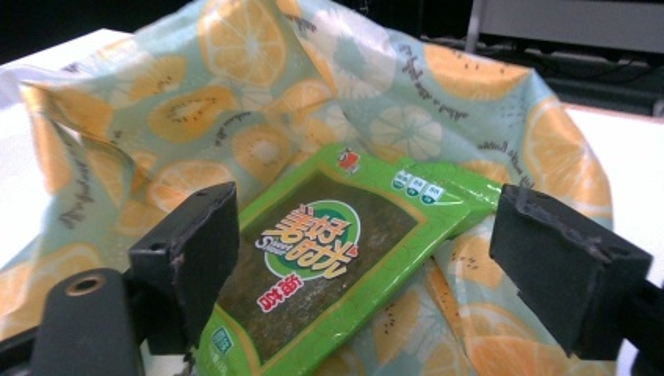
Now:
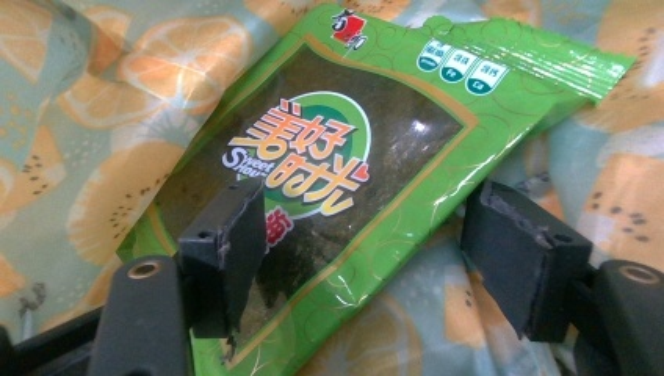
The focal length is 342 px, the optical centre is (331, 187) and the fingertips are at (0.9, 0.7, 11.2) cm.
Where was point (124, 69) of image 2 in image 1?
[152, 196]
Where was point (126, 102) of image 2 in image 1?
[152, 218]
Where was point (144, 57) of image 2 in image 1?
[165, 187]
